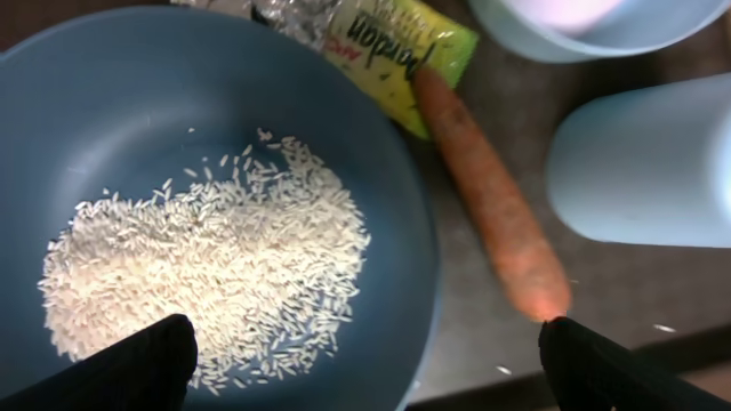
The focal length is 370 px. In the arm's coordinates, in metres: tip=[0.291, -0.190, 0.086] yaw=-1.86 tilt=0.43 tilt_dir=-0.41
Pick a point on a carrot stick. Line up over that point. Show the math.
Carrot stick: at (491, 217)
Going straight down, the gripper lands at: (357, 270)
Gap right in the picture ≈ 0.060 m
Gap up in the picture ≈ 0.027 m
Picture right, in the arm's axes = (cos(yaw), sin(yaw)) = (cos(-1.86), sin(-1.86)) = (-0.285, -0.958)
Picture up, in the arm's axes = (-sin(yaw), cos(yaw)) = (0.958, -0.285)
Move = gap right × picture right + gap up × picture up = 0.060 × (-0.285, -0.958) + 0.027 × (0.958, -0.285) = (0.009, -0.065) m
Target = tip + move = (0.291, -0.190) + (0.009, -0.065) = (0.300, -0.255) m
Distance to move = √(0.009² + (-0.065)²) = 0.066 m
Lined up already (within 0.02 m)? 0.066 ≥ 0.02, so no
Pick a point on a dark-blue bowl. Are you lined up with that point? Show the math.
Dark-blue bowl: at (138, 104)
Going straight down, the gripper lands at: (357, 270)
Gap right in the picture ≈ -0.099 m
Gap up in the picture ≈ 0.077 m
Picture right, in the arm's axes = (cos(yaw), sin(yaw)) = (cos(-1.86), sin(-1.86)) = (-0.285, -0.958)
Picture up, in the arm's axes = (-sin(yaw), cos(yaw)) = (0.958, -0.285)
Move = gap right × picture right + gap up × picture up = -0.099 × (-0.285, -0.958) + 0.077 × (0.958, -0.285) = (0.102, 0.073) m
Target = tip + move = (0.291, -0.190) + (0.102, 0.073) = (0.393, -0.117) m
Distance to move = √(0.102² + 0.073²) = 0.125 m
Lined up (within 0.02 m)? 0.125 ≥ 0.02, so no
